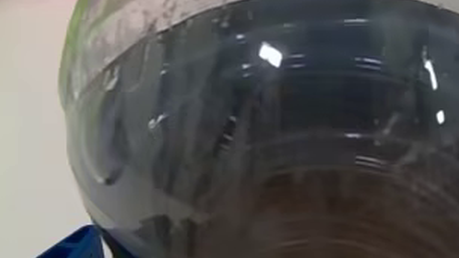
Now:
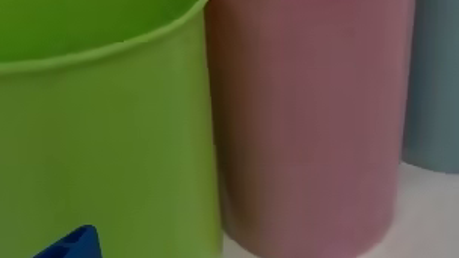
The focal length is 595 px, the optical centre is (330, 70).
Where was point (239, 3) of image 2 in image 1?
out of view
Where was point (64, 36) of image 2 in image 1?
out of view
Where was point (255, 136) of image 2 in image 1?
out of view
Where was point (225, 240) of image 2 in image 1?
out of view
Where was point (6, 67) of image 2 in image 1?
out of view
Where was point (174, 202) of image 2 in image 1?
out of view
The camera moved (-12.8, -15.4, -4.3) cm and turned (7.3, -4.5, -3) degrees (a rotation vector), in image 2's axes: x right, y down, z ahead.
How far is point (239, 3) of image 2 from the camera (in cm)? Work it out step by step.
In image 1: out of view, so can't triangulate
Estimated depth ≈ 35.6 cm
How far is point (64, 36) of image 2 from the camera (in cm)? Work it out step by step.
In image 1: out of view, so can't triangulate
Estimated depth ≈ 39.5 cm
